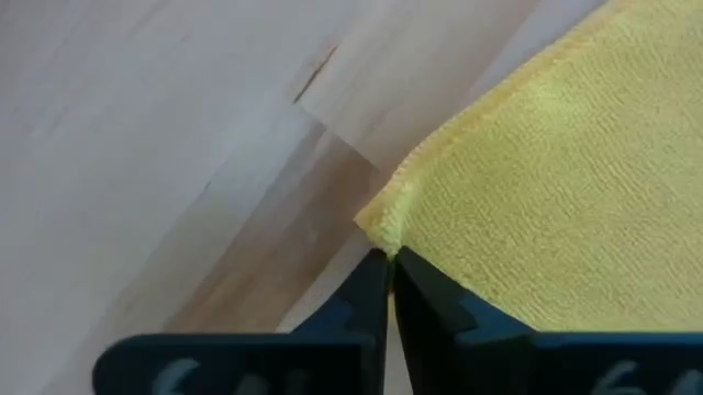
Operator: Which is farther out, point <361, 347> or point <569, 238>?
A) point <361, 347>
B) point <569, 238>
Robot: B
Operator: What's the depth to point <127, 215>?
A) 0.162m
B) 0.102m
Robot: B
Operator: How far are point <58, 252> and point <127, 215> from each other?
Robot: 0.023m
